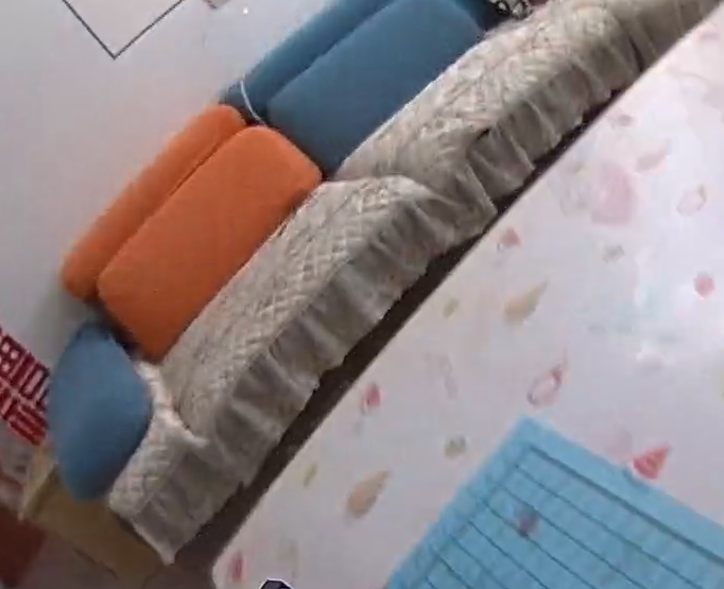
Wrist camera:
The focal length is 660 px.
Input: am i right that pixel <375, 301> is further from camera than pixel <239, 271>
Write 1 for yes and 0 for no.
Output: 0
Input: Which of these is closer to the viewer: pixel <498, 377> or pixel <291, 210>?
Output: pixel <498, 377>
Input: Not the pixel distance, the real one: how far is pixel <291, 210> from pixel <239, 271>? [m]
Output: 0.22
